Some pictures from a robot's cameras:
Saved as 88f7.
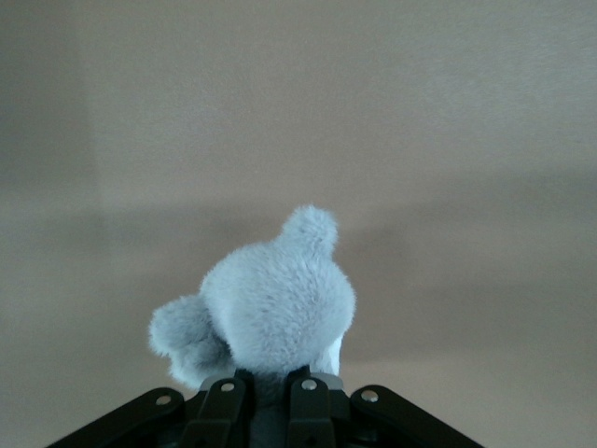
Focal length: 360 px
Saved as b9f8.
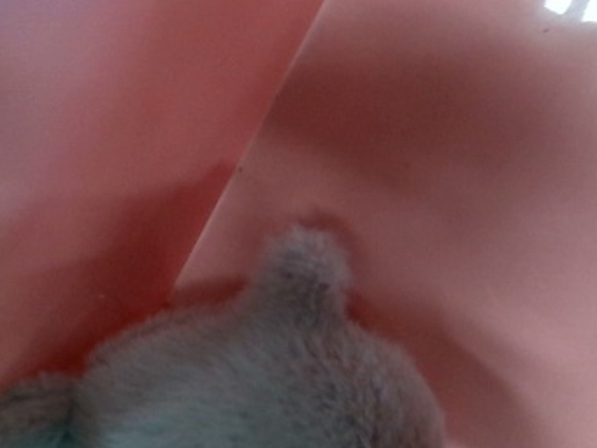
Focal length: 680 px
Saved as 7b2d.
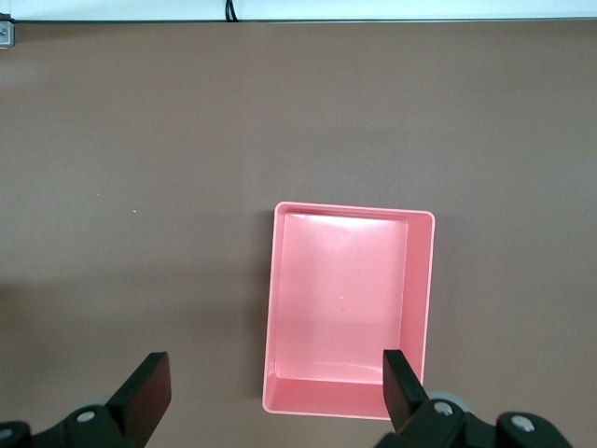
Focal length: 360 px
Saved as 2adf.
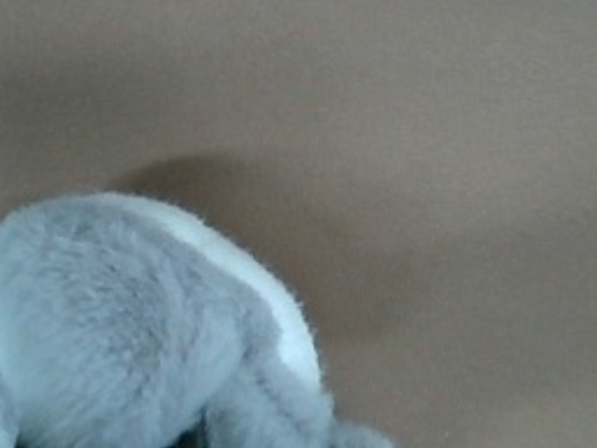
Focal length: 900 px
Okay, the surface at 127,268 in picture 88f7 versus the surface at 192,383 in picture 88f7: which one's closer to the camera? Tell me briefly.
Going with the surface at 192,383 in picture 88f7.
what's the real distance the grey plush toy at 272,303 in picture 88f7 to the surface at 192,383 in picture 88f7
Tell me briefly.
I get 5.2 centimeters.
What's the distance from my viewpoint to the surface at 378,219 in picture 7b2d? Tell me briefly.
Depth: 63.3 centimeters.
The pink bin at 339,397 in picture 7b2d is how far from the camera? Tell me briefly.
Depth: 59.6 centimeters.
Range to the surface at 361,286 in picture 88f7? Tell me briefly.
25.3 centimeters, roughly.
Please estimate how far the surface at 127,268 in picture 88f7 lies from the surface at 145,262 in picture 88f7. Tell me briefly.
I'd say 1.6 centimeters.
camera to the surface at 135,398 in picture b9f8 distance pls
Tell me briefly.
Close to 13.8 centimeters.
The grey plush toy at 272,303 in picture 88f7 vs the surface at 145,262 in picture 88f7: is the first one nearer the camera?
Yes.
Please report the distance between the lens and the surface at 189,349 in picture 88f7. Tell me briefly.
It's 14.9 centimeters away.
